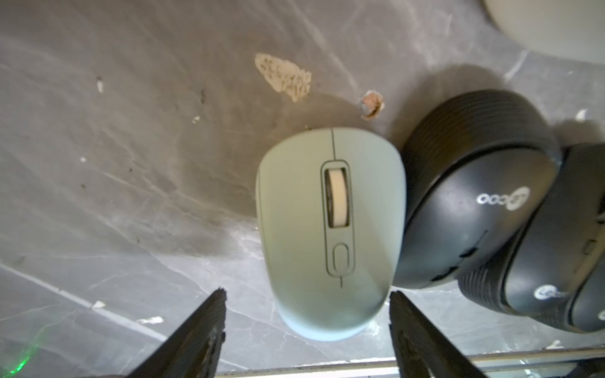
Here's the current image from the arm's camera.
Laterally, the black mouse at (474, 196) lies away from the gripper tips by 6.1 cm to the right.
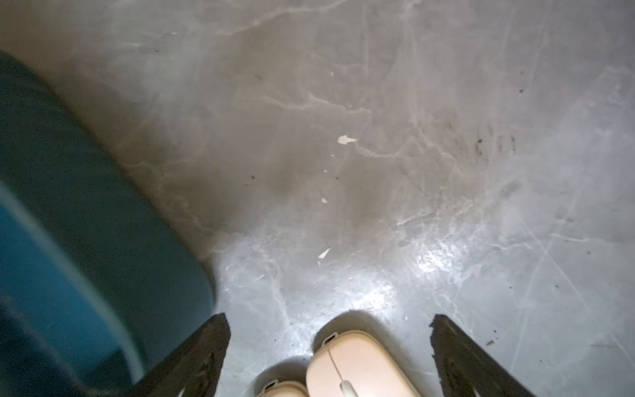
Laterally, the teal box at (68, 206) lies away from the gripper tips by 10.6 cm to the left.
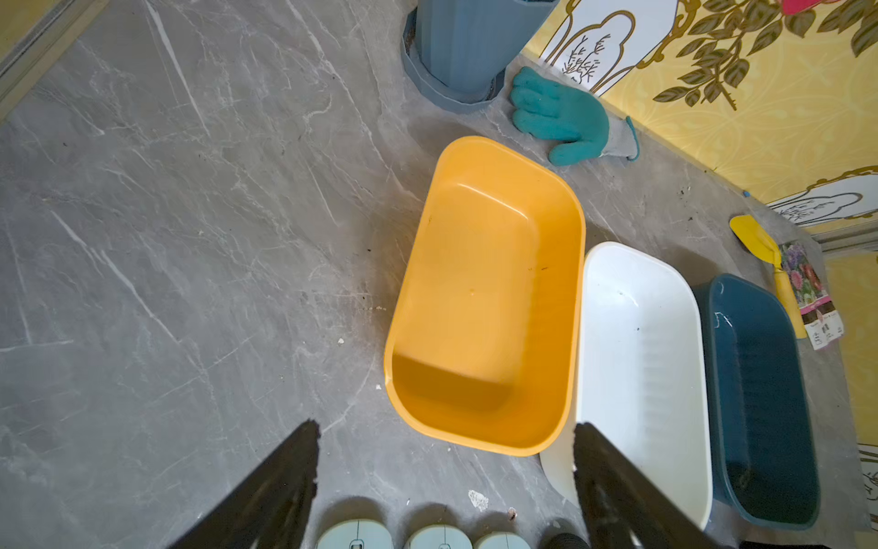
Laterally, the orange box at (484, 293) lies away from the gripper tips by 4.5 cm to the right.
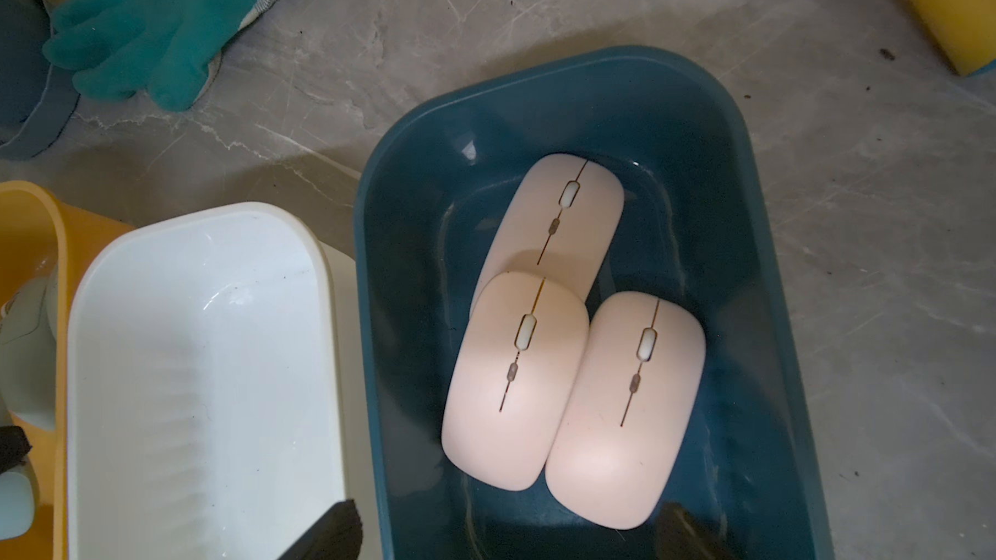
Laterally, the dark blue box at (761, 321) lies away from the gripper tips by 9.8 cm to the right.
